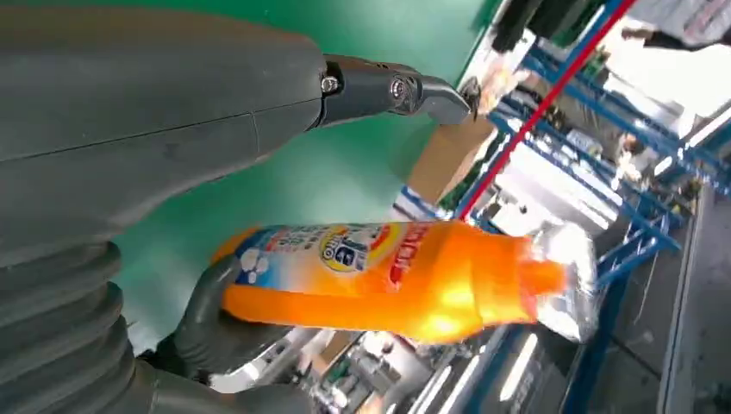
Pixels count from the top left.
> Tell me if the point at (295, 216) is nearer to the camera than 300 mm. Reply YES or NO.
NO.
